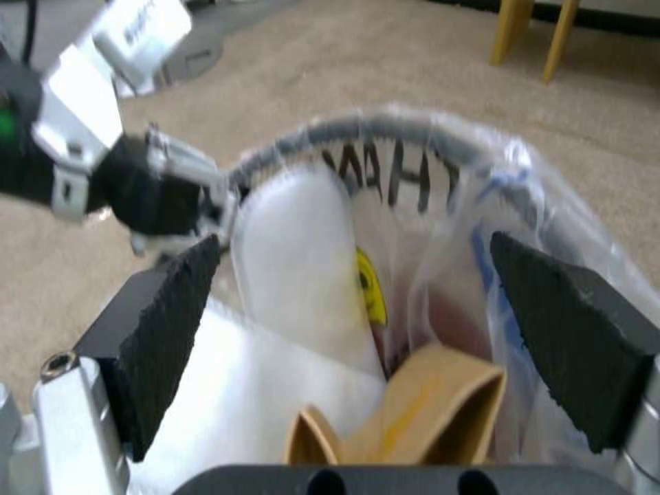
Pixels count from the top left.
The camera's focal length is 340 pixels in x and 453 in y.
Q1. How far from the camera would you say the spot at <261, 44> is?
A: 994 millimetres
B: 1607 millimetres
A1. B

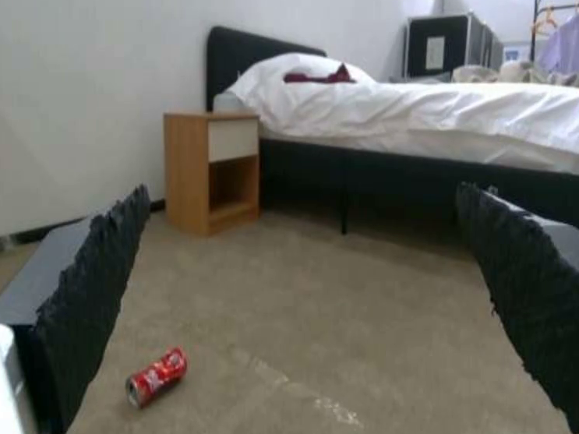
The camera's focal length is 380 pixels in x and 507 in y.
Q2. How far from the camera would you say the crushed red can seen at <157, 379> is?
A: 84 millimetres
B: 183 millimetres
C: 859 millimetres
D: 396 millimetres
A2. C

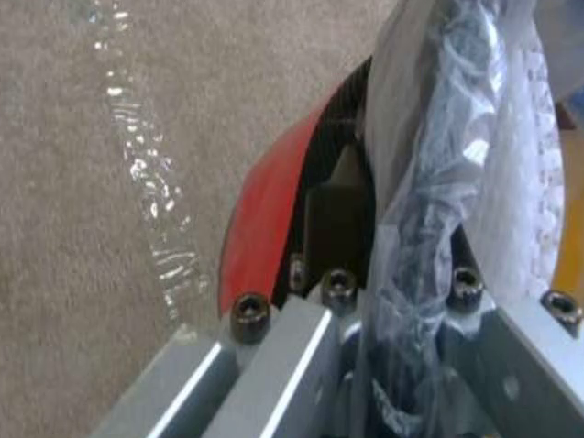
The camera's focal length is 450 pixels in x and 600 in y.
Q3. How far from the camera would you say the spot at <133, 268> is?
A: 216 millimetres
B: 440 millimetres
C: 106 millimetres
A3. B

